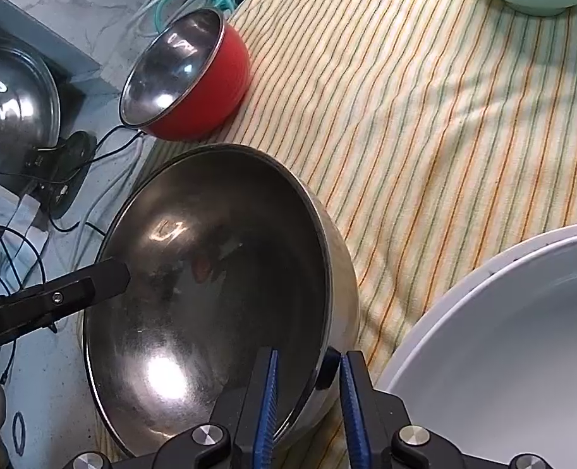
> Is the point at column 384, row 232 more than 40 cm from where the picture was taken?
No.
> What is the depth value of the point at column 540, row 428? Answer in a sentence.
The estimated depth of the point at column 540, row 428 from the camera is 12.2 cm.
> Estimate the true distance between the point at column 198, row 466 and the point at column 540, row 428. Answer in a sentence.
Measured point to point, the point at column 198, row 466 and the point at column 540, row 428 are 13.7 cm apart.
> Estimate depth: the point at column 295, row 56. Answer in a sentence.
Looking through the camera, the point at column 295, row 56 is about 27.9 cm away.
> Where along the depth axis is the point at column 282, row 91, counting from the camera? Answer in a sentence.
In this image, the depth of the point at column 282, row 91 is roughly 26.9 cm.
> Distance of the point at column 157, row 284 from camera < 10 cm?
No.
